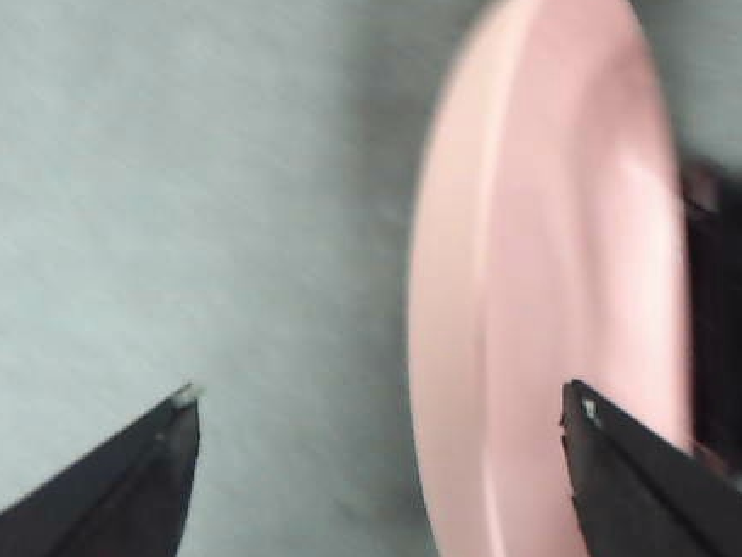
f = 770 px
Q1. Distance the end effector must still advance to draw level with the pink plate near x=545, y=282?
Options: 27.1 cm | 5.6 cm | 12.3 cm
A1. 12.3 cm

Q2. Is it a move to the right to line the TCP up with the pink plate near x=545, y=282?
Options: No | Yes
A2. Yes

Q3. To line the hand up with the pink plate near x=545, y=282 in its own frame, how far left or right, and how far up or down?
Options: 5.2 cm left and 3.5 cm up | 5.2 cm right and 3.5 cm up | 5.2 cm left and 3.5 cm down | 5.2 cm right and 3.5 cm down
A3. 5.2 cm right and 3.5 cm down

